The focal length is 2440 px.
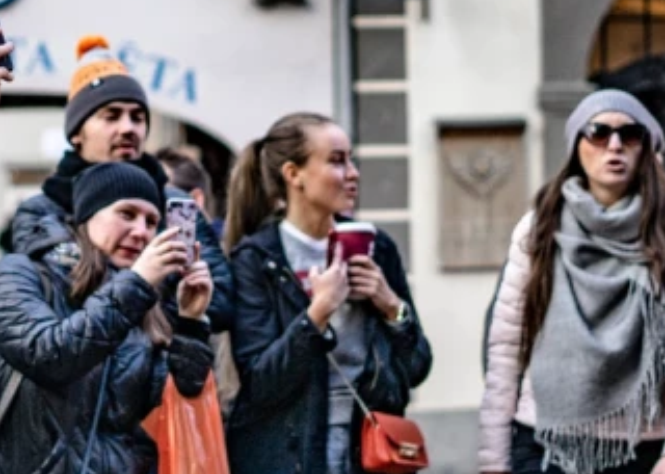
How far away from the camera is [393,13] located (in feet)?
54.2

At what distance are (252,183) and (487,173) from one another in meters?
9.58

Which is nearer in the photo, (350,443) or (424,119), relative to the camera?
(350,443)

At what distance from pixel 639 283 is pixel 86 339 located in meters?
1.75

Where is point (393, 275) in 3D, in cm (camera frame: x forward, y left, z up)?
(689, -17, -11)

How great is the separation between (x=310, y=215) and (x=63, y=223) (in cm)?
91

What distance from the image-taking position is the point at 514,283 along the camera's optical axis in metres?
6.85

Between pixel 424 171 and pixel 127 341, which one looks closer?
pixel 127 341

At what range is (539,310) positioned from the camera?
22.2 ft

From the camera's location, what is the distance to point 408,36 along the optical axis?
16.5m

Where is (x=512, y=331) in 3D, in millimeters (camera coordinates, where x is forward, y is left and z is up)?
(6811, -502, -264)

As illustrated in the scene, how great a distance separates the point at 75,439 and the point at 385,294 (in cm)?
116

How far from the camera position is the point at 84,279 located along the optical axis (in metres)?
5.99

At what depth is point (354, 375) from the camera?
664 cm

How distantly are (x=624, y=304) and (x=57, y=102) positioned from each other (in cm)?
1092

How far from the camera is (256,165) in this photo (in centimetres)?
698

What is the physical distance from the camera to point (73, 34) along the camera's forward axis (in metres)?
16.4

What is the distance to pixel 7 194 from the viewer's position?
27.2 metres

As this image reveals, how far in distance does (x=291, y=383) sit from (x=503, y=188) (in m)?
10.1

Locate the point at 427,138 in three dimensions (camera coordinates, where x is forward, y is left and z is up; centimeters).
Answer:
(1650, -64, 66)

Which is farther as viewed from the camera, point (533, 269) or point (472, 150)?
point (472, 150)
